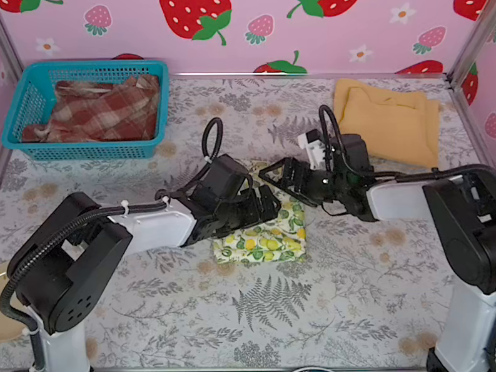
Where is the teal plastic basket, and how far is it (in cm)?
(35, 92), 113.4 cm
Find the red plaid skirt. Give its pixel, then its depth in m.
(121, 110), 1.107 m
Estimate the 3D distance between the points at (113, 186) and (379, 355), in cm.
62.5
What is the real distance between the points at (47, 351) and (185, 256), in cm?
38.9
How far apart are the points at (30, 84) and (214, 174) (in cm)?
61.1
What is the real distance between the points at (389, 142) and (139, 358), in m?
0.720
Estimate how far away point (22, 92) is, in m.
1.074
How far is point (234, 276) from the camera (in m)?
0.898
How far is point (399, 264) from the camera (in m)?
0.910
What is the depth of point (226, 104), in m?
1.186
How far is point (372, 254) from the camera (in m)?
0.925
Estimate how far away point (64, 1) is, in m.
1.099
